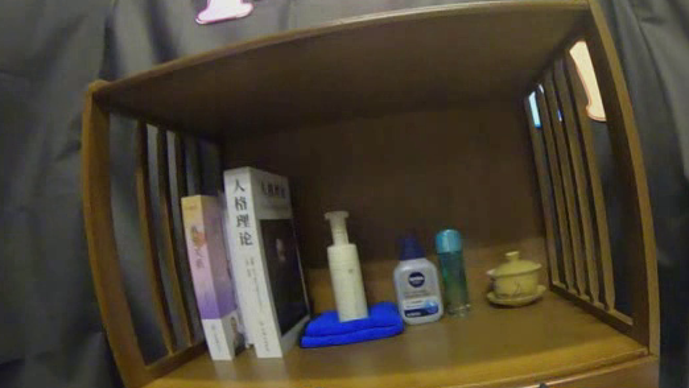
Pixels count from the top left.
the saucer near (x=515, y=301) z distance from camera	54.8 cm
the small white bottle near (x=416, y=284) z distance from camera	56.9 cm
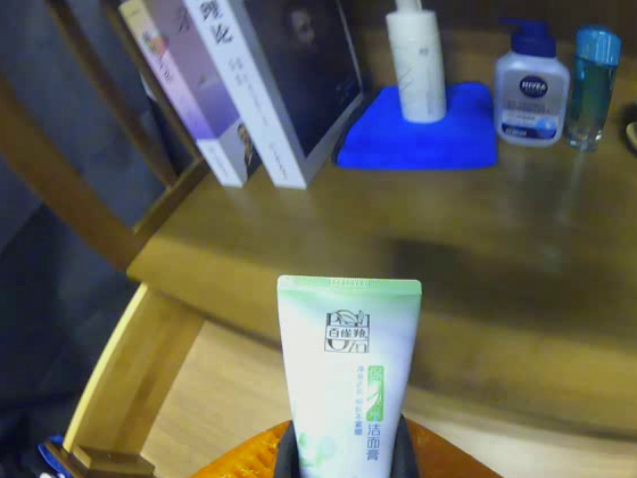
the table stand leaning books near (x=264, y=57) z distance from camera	23.5 cm
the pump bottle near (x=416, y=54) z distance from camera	27.0 cm
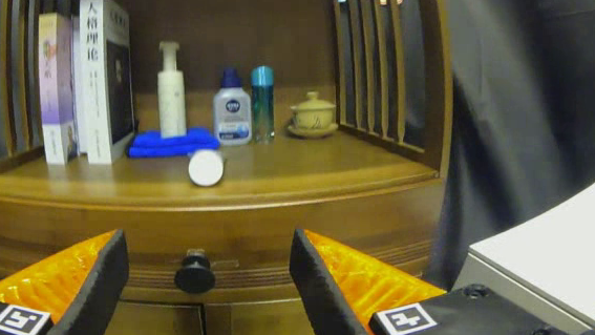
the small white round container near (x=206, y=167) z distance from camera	34.1 cm
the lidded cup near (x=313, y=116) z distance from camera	57.0 cm
